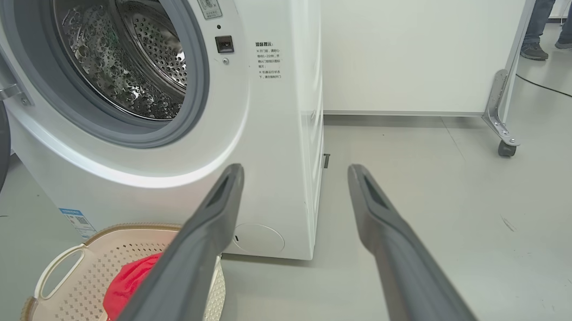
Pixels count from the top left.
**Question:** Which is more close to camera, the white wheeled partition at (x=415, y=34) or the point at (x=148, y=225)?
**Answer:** the point at (x=148, y=225)

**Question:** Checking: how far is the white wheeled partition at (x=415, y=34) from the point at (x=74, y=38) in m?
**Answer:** around 0.876 m

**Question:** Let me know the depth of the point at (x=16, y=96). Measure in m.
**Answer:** around 0.437 m

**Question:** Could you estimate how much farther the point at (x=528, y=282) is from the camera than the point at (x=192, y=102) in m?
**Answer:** around 0.111 m

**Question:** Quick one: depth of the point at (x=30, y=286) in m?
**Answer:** around 0.588 m

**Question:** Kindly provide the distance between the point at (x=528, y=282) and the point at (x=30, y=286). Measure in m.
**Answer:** around 1.085 m

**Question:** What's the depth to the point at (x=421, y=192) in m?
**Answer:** around 0.748 m

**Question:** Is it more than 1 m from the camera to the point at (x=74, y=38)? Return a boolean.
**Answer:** false

